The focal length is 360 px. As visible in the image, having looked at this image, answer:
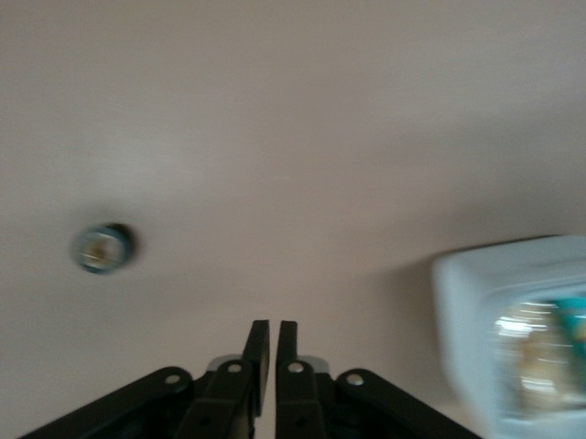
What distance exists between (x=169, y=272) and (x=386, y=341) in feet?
0.78

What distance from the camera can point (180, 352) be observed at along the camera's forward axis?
38.6 centimetres

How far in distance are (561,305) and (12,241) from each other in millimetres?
516

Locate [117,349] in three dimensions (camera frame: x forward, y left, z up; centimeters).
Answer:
(38.9, 19.7, -14.0)

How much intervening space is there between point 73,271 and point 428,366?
15.40 inches

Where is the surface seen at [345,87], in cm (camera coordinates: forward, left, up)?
(32.6, -4.6, 12.6)

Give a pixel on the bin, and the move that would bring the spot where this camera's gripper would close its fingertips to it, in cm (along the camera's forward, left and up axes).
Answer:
(476, 321), offset (10.0, -14.6, -1.1)

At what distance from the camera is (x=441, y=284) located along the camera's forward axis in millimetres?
347

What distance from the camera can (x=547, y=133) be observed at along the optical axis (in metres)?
0.33

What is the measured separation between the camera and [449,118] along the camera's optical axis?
1.073 feet

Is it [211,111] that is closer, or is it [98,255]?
[211,111]

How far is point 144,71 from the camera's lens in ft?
1.09

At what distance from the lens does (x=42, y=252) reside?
14.64 inches

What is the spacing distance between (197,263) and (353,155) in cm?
19.2

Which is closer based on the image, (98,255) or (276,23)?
(276,23)

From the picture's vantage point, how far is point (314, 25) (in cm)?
31.7

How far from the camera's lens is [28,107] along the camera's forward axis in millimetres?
343

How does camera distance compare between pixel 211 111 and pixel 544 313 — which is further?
pixel 211 111
